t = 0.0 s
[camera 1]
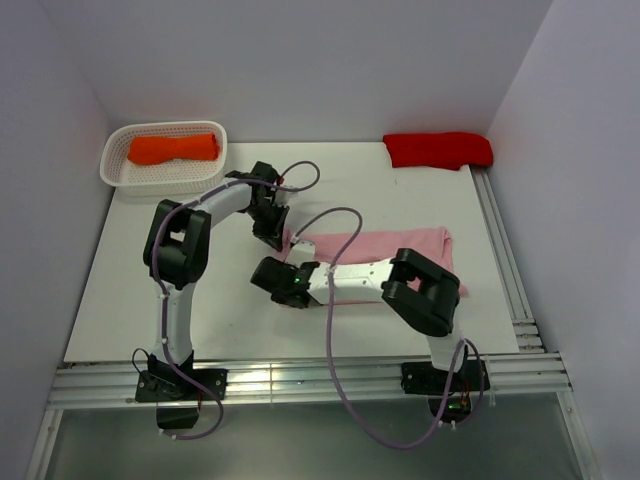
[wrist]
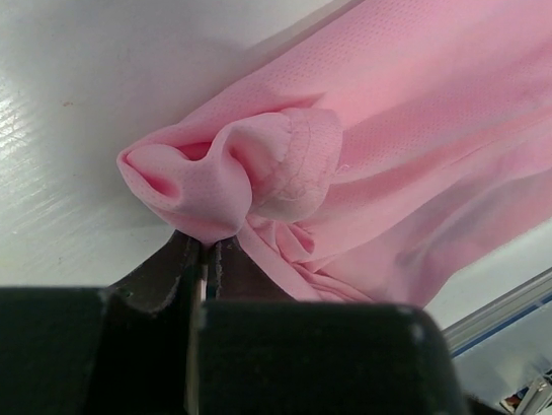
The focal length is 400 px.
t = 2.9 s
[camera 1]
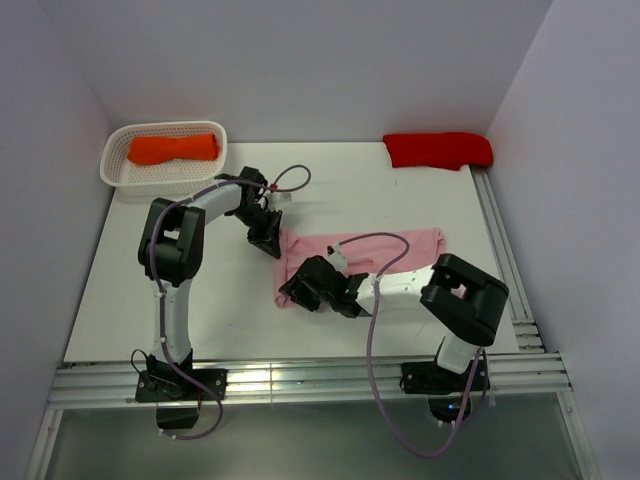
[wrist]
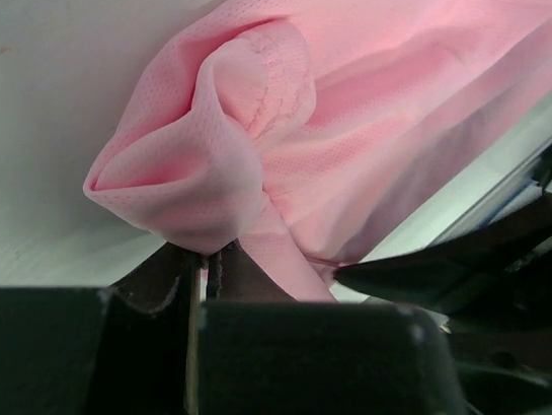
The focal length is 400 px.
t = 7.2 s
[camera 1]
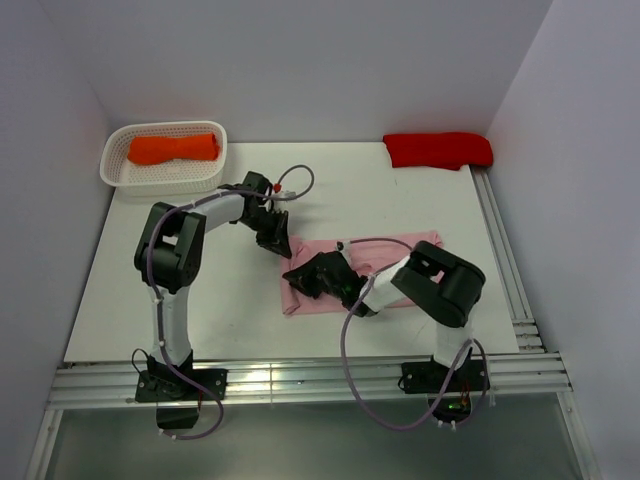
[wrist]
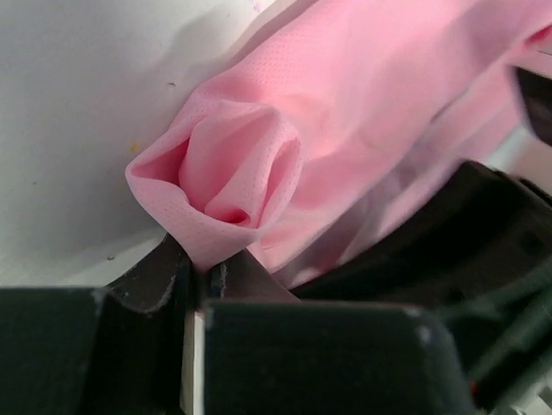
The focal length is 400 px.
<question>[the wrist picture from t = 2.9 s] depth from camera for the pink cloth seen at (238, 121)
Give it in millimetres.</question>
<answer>113 millimetres</answer>
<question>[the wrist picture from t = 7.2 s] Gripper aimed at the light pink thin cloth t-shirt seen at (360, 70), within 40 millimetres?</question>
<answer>Nope</answer>
